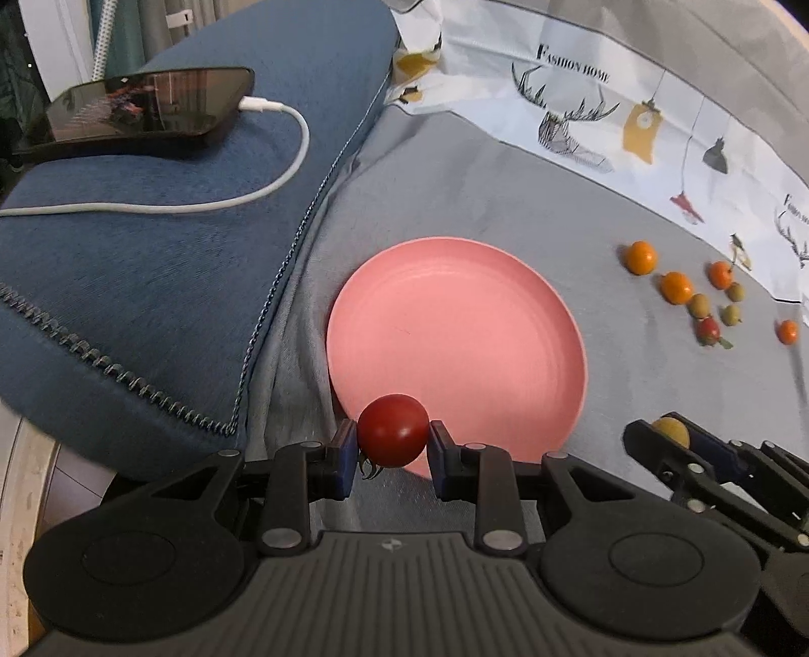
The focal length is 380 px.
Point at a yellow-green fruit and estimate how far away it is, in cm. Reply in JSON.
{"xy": [672, 427], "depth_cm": 14.5}
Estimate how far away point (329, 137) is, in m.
0.288
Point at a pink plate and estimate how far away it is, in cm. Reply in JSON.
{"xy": [448, 322], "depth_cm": 29.6}
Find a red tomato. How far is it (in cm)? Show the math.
Position in the image: (394, 425)
Endpoints: (393, 394), (393, 467)
Span in pixels = 467 − 394 = 73 px
Physical span ≈ 2.9 cm
Depth = focal length × physical span ÷ span in pixels = 380 × 2.9 ÷ 73 = 15.1 cm
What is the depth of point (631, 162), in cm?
46.1
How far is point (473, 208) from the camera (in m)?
0.368
